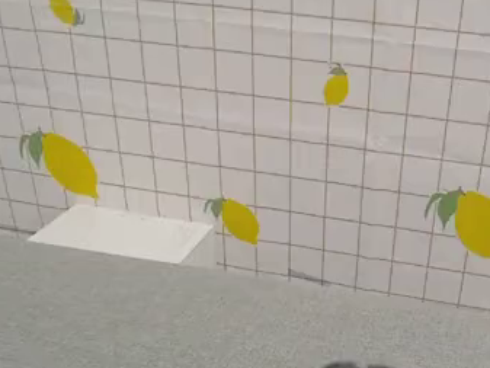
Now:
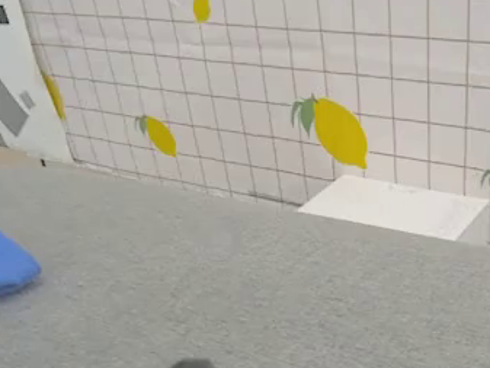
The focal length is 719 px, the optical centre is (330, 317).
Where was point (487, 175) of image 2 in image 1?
[209, 203]
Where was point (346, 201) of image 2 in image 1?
[80, 228]
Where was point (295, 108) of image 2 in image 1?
[23, 141]
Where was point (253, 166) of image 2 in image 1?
out of view
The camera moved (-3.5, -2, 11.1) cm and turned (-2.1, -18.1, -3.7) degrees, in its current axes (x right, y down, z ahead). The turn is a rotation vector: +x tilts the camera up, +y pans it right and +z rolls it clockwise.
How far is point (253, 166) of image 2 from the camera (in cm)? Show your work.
Same point in image 1: out of view, so can't triangulate
Estimated depth ≈ 109.7 cm
